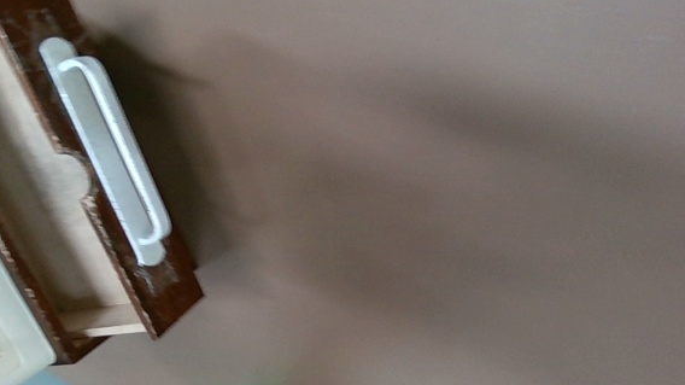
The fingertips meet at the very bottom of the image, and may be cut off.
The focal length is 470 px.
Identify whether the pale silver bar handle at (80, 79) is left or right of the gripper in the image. left
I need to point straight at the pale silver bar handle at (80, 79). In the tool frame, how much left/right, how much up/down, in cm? left by 17 centimetres, then up by 14 centimetres
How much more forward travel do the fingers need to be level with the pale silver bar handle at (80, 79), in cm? 26 centimetres
